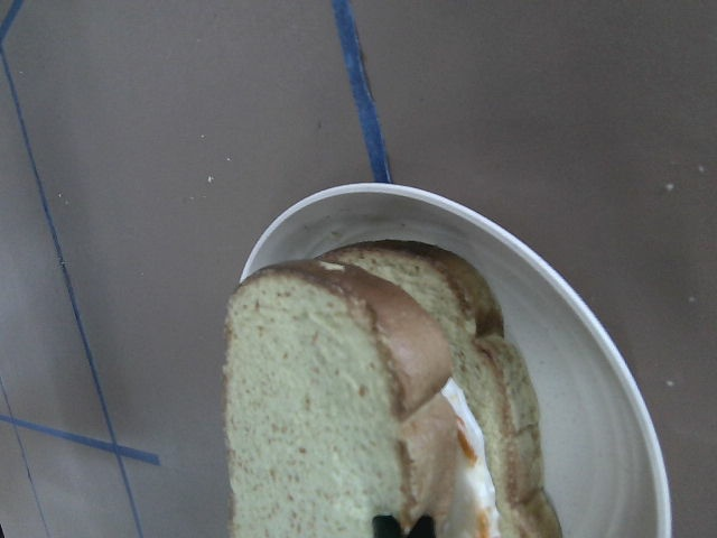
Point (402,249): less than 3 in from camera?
no

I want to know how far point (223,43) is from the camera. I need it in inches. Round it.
about 11 in

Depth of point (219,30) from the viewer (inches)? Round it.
about 11 in

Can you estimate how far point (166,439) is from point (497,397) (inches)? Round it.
about 13 in

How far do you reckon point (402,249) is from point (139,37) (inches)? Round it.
about 9 in

